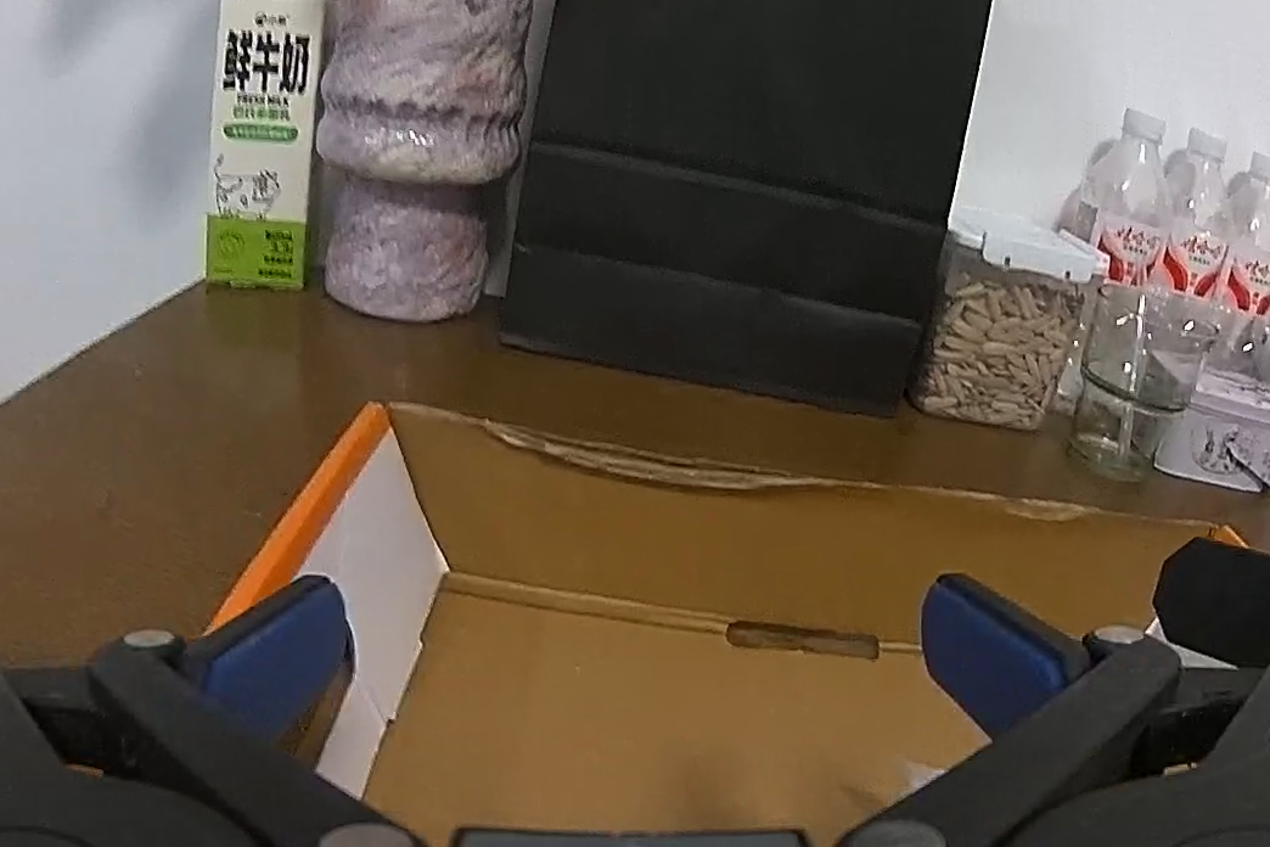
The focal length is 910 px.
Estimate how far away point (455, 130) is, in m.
0.537
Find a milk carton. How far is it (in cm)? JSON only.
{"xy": [274, 1], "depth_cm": 53.4}
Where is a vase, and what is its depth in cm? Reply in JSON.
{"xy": [430, 57], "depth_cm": 51.3}
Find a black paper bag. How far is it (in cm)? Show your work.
Pixel: (766, 34)
Edge pixels: (542, 80), (958, 158)
Size in pixels = sqrt((958 - 542)^2 + (158 - 80)^2) = 423 px
Physical size: about 25.4 cm
Distance from the camera = focal length * physical size / size in pixels = 910 * 25.4 / 423 = 54.6 cm
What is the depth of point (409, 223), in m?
0.564
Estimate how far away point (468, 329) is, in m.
0.591
